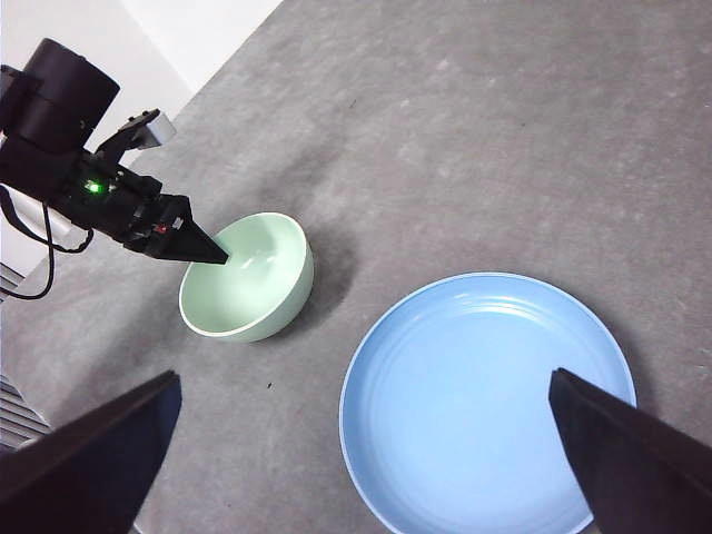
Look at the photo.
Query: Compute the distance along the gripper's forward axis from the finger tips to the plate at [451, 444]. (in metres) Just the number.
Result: 0.177
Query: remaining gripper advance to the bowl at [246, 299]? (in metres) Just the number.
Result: 0.355
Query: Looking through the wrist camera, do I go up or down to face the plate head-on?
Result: down
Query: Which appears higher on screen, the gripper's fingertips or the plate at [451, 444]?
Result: the gripper's fingertips
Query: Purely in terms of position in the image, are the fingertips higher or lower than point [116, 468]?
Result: higher
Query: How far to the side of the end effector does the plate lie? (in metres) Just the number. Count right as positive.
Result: 0.059
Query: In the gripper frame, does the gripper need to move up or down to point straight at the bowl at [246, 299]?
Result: down
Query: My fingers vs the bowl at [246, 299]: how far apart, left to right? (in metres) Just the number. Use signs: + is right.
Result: -0.120
